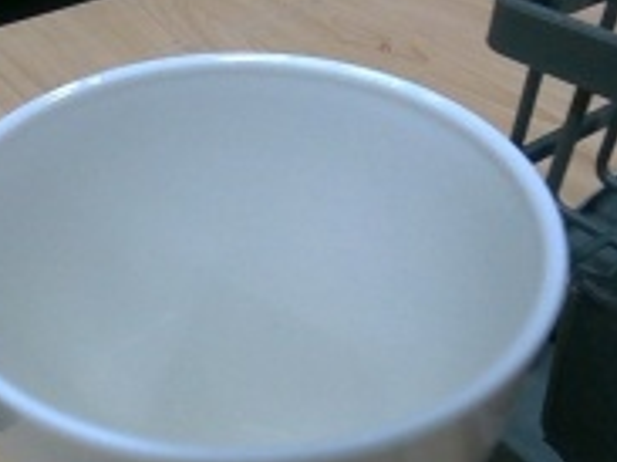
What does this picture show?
A close view into an empty, pale round container with a smooth rim, on a wooden surface next to some dark, slatted gripper parts.

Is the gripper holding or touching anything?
The dark gripper parts on the right are right beside the white container, but it isn't clear whether they are touching it.

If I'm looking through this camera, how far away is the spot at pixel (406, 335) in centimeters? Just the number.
11.5

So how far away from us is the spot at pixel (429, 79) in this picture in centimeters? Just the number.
33.6

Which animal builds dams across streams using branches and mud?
Beavers build dams across streams using branches and mud.

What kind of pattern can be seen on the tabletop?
Light wood grain

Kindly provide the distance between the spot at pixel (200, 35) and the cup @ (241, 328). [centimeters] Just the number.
26.7

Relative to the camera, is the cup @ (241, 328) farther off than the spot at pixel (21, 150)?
Yes

